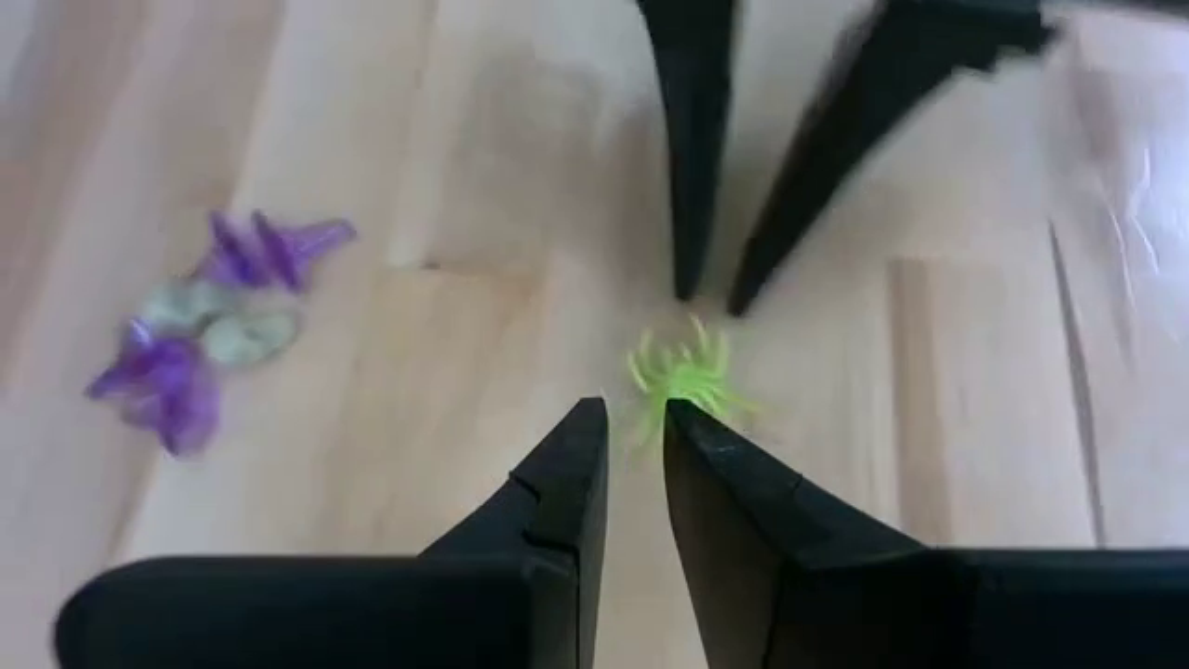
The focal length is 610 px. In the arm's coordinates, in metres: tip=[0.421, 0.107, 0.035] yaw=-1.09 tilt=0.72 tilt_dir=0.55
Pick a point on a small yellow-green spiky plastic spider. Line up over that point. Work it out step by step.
Small yellow-green spiky plastic spider: pixel (679, 372)
Spot straight below the gripper: (645, 460)
Offset right in the image ~ 0.009 m
Offset up in the image ~ 0.021 m
Image right, in the arm's axes = (cos(yaw), sin(yaw)) = (cos(-1.09), sin(-1.09)) = (0.462, -0.887)
Image up, in the arm's axes = (-sin(yaw), cos(yaw)) = (0.887, 0.462)
Move = offset right * image right + offset up * image up = 0.009 * (0.462, -0.887) + 0.021 * (0.887, 0.462) = (0.023, 0.002) m
Target = tip + move = (0.421, 0.107) + (0.023, 0.002) = (0.444, 0.109) m
Distance to move = sqrt(0.023**2 + 0.002**2) = 0.023 m
Lined up already (within 0.02 m)? 0.023 >= 0.02, so no
